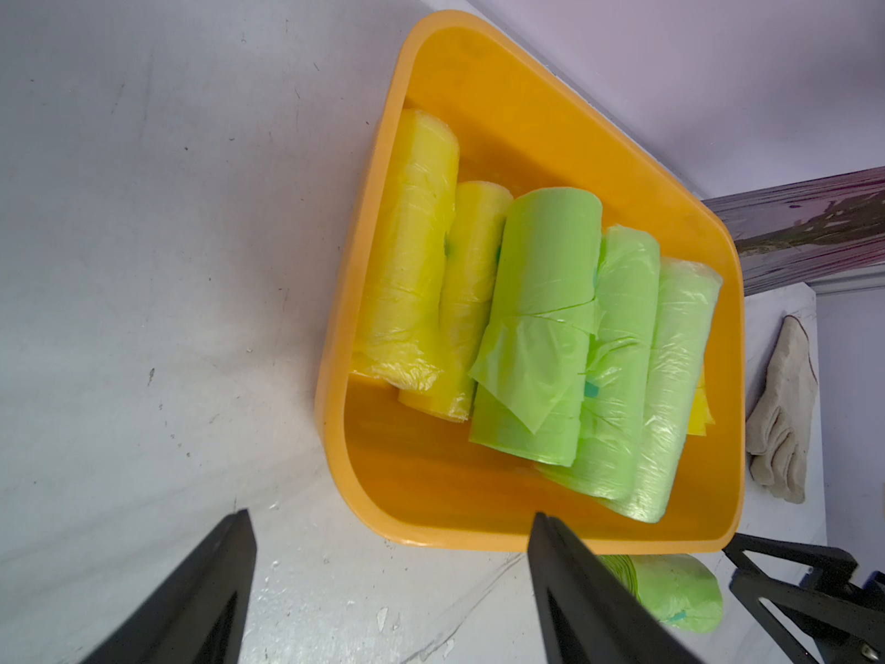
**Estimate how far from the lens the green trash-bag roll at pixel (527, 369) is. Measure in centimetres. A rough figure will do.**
17 cm

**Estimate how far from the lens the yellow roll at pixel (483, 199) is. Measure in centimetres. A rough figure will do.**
22 cm

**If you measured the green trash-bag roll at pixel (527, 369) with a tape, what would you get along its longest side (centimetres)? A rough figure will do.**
13 cm

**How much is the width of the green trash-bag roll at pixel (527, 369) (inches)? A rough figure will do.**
2 in

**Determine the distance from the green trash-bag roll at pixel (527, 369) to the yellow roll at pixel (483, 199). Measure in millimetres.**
102 mm

